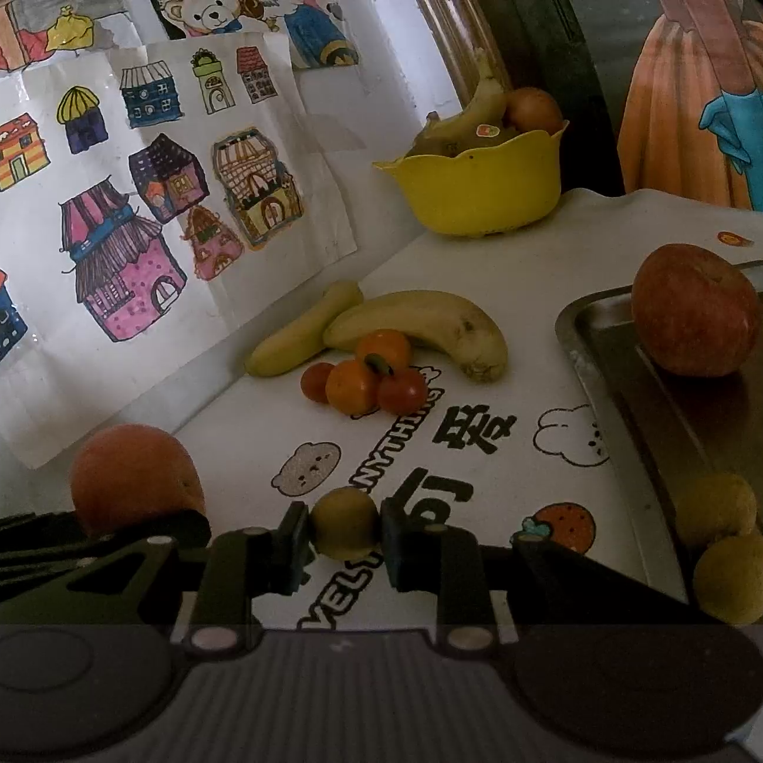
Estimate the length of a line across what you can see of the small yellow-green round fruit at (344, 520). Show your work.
Physical span ≈ 2.2 cm
Edges: (341, 488), (349, 559)
Span in the image = √((349 - 341)² + (559 - 488)²) = 71 px
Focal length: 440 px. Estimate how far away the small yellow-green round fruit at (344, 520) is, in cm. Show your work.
Distance = focal length × physical span / span in the image = 440 × 2.2 / 71 = 13.6 cm
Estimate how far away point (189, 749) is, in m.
0.033
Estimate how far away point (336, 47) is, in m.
0.378
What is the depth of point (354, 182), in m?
0.426
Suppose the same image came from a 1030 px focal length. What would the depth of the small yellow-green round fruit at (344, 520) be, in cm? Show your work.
Distance = focal length × physical span / span in the image = 1030 × 2.2 / 71 = 31.9 cm
